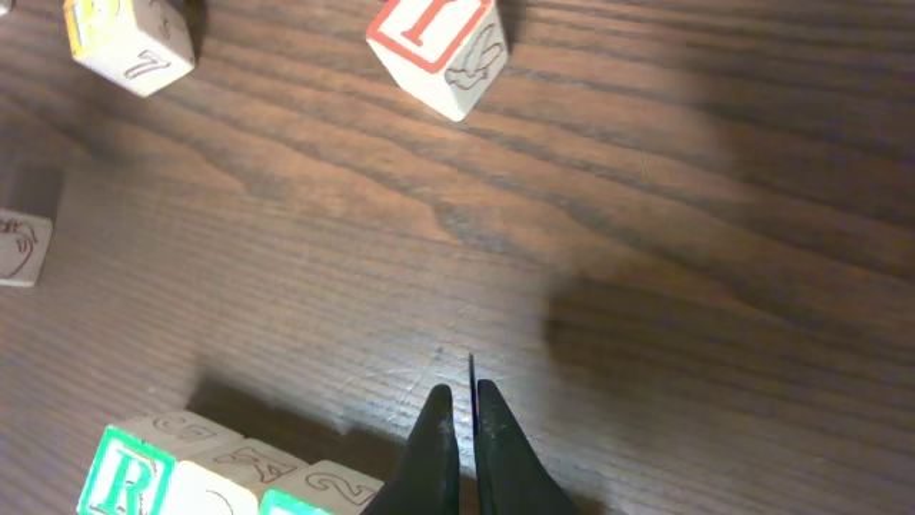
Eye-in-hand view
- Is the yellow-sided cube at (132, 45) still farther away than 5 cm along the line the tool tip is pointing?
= Yes.
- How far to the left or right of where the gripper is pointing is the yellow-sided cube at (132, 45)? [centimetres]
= left: 12.5
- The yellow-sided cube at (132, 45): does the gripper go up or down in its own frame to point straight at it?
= up
